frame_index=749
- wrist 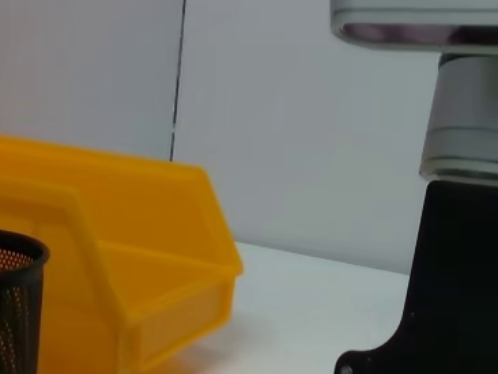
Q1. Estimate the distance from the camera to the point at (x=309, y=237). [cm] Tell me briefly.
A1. 86.9 centimetres from the camera.

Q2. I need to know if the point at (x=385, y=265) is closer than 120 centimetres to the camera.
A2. yes

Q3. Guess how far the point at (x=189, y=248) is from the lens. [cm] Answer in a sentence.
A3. It's about 53.5 centimetres away.

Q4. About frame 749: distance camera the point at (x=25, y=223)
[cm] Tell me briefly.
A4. Looks like 42.8 centimetres.

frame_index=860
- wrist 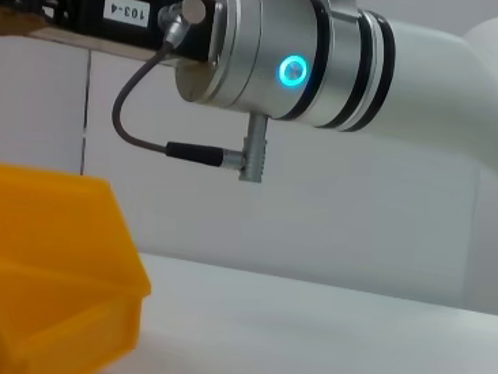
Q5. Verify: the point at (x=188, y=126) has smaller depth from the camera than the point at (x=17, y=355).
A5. no

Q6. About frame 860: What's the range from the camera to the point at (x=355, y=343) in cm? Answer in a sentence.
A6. The depth is 62.2 centimetres.

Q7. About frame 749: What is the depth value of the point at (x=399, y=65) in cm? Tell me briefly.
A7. About 81.6 centimetres.

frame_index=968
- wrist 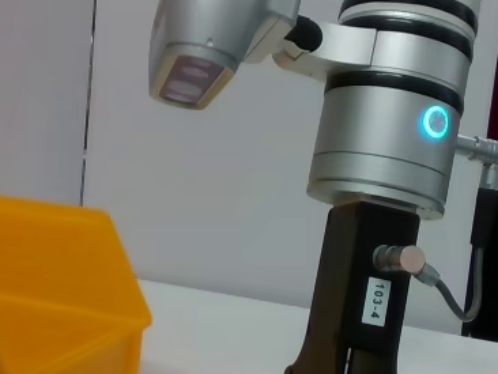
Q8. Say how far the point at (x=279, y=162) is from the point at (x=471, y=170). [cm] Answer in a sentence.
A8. It's about 18.3 centimetres.

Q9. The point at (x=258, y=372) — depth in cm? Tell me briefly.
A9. Somewhere near 60.4 centimetres.

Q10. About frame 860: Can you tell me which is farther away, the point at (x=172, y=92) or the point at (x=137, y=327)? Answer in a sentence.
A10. The point at (x=172, y=92) is farther.

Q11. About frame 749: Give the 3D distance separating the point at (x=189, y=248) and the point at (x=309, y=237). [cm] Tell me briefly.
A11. approx 34.9 centimetres

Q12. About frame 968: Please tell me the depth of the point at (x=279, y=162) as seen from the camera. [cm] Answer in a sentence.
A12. The depth is 81.3 centimetres.

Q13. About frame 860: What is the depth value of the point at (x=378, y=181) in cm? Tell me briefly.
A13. 78.5 centimetres from the camera.

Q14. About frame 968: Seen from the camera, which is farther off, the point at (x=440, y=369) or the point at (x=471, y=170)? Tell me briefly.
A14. The point at (x=471, y=170), by depth.

